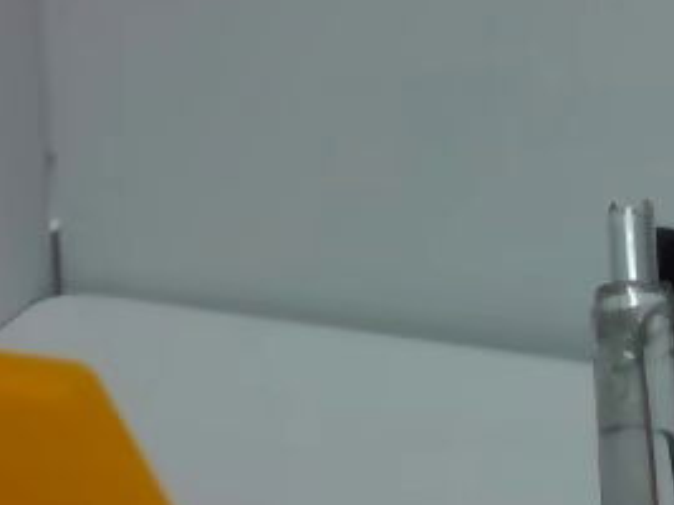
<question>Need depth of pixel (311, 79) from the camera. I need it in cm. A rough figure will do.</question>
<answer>~74 cm</answer>
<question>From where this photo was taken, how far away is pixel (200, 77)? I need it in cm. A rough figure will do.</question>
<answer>~75 cm</answer>
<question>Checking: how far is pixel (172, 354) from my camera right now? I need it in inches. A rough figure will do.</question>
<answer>~29 in</answer>
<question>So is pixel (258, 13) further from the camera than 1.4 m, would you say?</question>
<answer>no</answer>
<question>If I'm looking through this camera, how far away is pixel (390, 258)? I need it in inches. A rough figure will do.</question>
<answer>~30 in</answer>
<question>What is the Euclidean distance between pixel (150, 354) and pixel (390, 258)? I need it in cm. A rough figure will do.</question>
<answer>~13 cm</answer>
